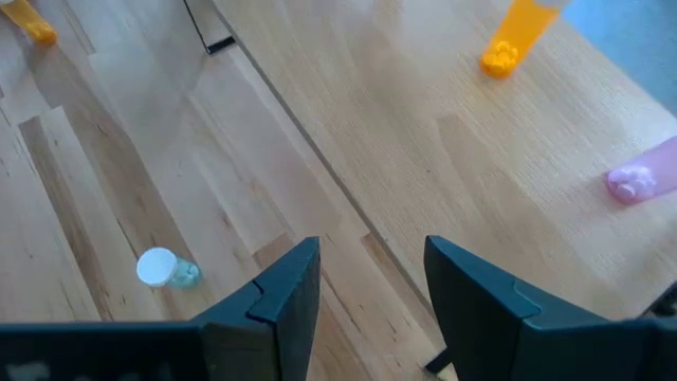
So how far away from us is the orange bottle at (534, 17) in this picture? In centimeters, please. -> About 17.0 cm.
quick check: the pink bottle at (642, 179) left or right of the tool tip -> Right.
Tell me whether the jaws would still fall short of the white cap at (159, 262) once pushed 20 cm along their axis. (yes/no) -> No.
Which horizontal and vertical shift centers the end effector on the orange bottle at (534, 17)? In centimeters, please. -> Right by 8.4 cm, up by 7.7 cm.
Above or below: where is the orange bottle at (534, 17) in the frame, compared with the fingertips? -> Above.
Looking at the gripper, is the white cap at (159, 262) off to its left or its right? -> Left.
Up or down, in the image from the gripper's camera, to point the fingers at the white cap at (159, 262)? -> Down.
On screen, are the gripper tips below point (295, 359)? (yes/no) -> No.
